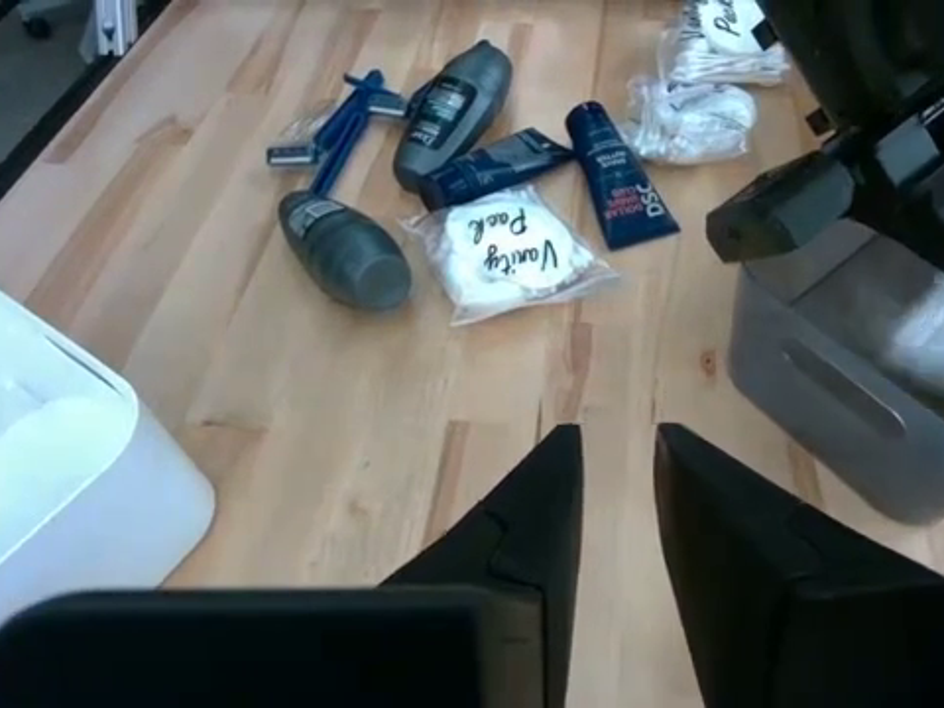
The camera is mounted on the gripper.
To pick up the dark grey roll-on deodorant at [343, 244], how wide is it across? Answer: 4.4 centimetres.
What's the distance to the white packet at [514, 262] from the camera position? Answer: 34.1 centimetres.
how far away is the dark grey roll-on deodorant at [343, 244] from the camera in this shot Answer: 32.8 centimetres.
